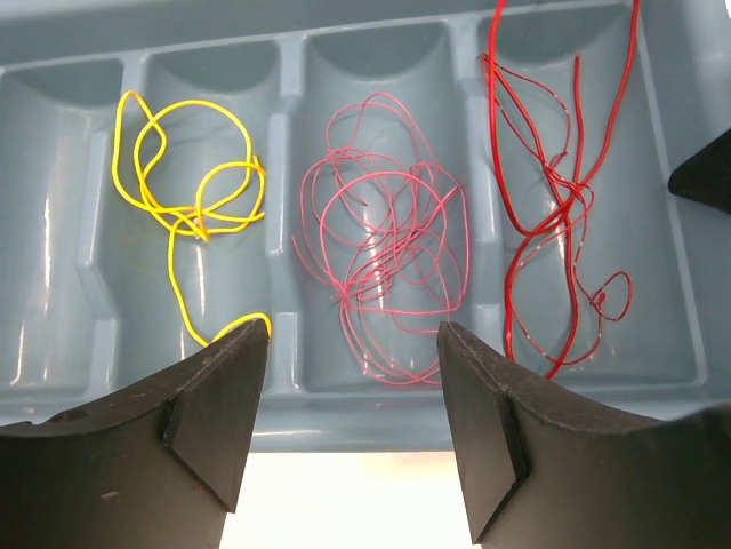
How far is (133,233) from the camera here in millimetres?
320

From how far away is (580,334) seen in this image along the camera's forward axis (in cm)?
29.7

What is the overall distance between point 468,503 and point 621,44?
0.321 m

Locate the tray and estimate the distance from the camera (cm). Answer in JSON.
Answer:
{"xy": [377, 395], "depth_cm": 25.8}

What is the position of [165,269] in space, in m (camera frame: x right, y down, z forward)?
(-0.153, -0.009, 0.334)

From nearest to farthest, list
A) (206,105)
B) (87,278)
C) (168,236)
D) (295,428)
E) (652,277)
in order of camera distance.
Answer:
(295,428), (652,277), (87,278), (168,236), (206,105)

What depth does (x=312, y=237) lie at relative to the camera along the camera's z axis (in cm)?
32.5

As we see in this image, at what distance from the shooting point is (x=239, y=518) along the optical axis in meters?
0.301

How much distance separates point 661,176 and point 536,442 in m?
0.257

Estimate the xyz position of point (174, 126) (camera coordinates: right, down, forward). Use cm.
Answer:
(-15.5, -12.3, 35.2)

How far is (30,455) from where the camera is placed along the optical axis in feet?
0.157

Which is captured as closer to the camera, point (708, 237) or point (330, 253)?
point (708, 237)

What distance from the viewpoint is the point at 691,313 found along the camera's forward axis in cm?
23.2

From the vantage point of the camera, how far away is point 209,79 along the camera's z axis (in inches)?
14.07

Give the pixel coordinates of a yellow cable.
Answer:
(170, 263)

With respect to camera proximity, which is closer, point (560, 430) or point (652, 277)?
point (560, 430)

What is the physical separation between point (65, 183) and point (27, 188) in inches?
1.02

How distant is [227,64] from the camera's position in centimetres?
34.4

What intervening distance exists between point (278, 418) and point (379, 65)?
266 mm
